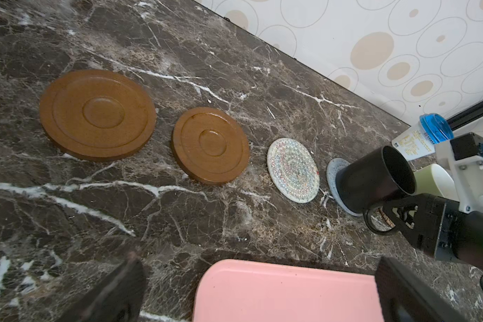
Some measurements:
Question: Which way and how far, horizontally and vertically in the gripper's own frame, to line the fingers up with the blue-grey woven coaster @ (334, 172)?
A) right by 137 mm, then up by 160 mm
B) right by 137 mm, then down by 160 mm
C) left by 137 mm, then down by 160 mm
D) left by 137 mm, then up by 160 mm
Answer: B

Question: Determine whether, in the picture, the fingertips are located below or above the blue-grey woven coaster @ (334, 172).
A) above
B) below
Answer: B

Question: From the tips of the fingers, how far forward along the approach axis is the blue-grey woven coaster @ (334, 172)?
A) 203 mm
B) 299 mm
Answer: B

